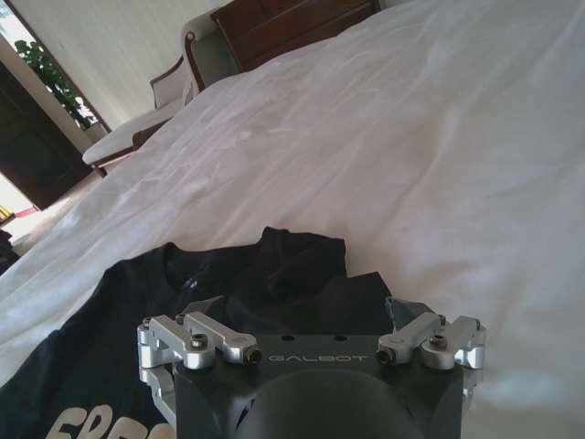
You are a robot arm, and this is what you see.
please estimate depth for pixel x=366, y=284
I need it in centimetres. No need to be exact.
about 28 cm
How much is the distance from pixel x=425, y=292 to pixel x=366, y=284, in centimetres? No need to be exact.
about 5 cm
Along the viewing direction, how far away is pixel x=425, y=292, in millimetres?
about 274 mm
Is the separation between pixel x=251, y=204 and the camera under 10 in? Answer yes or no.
no
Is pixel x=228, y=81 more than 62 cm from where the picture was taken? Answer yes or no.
yes
